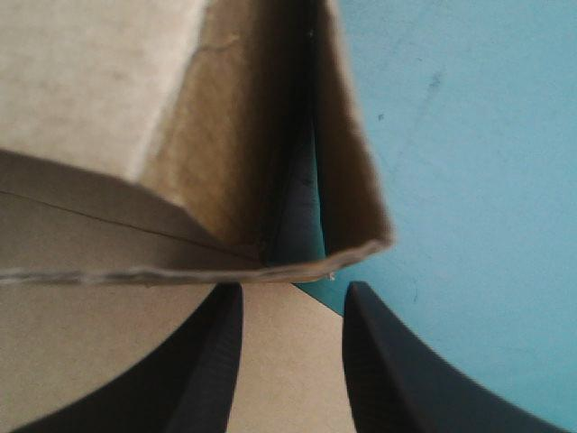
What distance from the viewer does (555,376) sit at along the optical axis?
240 millimetres

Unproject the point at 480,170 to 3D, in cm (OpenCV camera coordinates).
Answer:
(10.9, -1.4, 25.3)

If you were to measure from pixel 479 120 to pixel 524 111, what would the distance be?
0.03m

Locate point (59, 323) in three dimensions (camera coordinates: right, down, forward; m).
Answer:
(-0.128, 0.072, 0.253)

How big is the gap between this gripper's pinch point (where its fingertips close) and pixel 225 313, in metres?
0.03

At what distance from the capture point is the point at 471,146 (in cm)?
25.5

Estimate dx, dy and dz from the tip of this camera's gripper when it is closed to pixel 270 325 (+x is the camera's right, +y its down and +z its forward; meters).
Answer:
(-0.011, 0.040, 0.125)

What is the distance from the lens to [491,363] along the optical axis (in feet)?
0.79

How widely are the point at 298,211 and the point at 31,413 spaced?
186 millimetres

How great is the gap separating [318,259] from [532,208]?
0.12m

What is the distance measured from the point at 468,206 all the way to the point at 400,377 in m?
0.20

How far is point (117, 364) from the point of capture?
0.25 metres

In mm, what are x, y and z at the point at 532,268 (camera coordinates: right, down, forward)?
(134, 40, 246)

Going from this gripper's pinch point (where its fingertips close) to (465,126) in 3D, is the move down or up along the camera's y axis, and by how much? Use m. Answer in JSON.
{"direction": "up", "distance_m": 0.072}

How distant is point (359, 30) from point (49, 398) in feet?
0.90

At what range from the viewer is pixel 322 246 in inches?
9.87

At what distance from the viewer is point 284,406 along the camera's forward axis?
0.798ft

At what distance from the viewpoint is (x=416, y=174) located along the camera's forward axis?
0.26 metres

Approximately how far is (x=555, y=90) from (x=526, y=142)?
0.04 metres

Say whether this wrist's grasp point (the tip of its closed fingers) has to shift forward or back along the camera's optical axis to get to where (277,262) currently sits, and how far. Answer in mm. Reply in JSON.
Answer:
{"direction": "forward", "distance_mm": 128}

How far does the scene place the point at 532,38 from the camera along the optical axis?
0.849ft

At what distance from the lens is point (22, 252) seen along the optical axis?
25.6 centimetres
